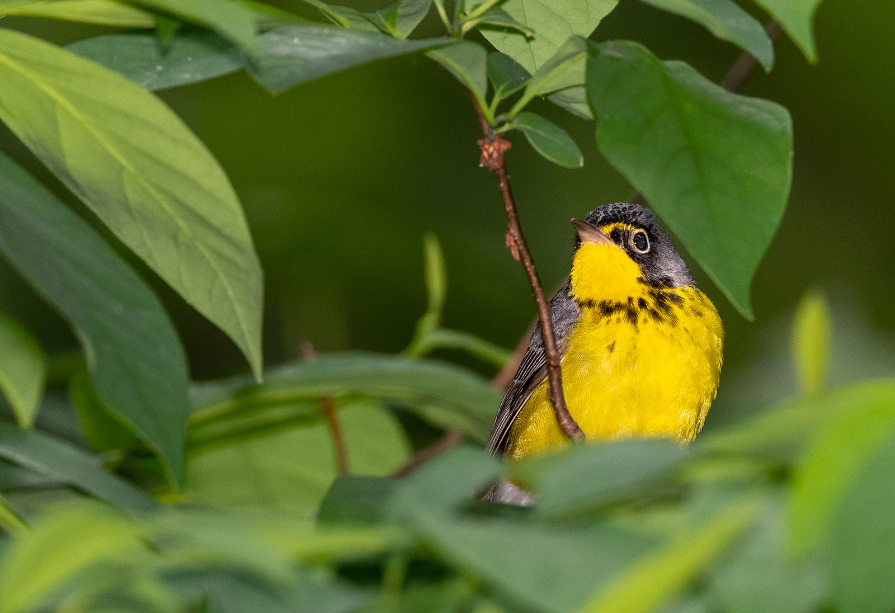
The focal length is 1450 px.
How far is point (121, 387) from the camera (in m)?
0.331
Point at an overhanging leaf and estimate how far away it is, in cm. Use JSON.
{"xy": [695, 156], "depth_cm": 31.9}
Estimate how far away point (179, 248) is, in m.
0.350
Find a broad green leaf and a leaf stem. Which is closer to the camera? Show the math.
Broad green leaf: at (361, 380), depth: about 41.8 cm
Leaf stem: at (532, 272), depth: about 37.7 cm
Depths: 37.7 < 41.8
Answer: leaf stem
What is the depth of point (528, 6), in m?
0.367
